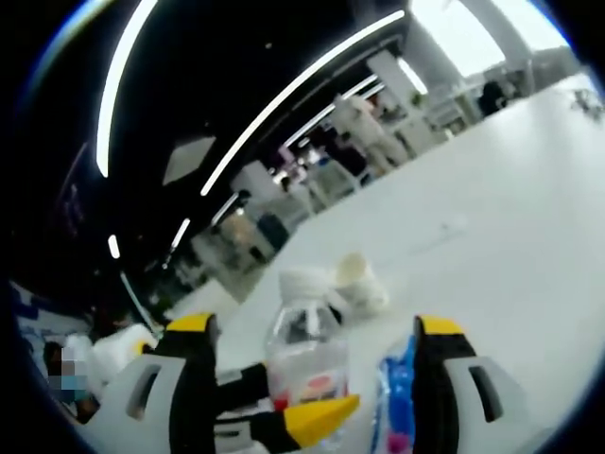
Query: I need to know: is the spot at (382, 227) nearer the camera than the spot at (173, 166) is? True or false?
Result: True
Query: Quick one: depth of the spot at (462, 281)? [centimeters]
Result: Approx. 20.5 centimeters
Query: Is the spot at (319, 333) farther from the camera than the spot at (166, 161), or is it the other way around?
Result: The spot at (166, 161)
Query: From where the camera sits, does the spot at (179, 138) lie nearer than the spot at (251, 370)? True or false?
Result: False
